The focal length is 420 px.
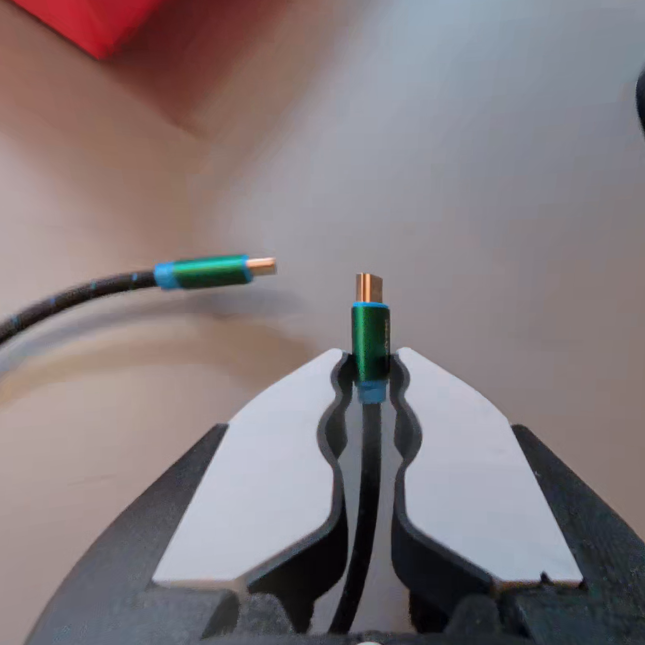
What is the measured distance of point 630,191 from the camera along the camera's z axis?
239 millimetres

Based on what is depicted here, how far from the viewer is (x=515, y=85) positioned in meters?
0.25

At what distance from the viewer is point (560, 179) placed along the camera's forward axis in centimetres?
23.4

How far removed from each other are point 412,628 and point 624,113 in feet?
1.02

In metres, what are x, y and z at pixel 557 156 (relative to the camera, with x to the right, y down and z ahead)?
(0.136, -0.091, 0.238)

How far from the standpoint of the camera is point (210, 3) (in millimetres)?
229

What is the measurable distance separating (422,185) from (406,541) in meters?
0.19

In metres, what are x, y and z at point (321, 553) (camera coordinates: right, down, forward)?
(0.000, 0.040, 0.066)

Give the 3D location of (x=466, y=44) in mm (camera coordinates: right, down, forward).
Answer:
(84, -150, 249)

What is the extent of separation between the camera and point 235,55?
0.734 ft

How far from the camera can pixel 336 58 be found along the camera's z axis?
0.23 metres

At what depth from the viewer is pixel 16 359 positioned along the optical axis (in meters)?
0.17

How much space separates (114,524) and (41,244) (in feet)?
0.49

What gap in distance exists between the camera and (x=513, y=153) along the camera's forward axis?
234 millimetres

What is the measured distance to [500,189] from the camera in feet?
0.74
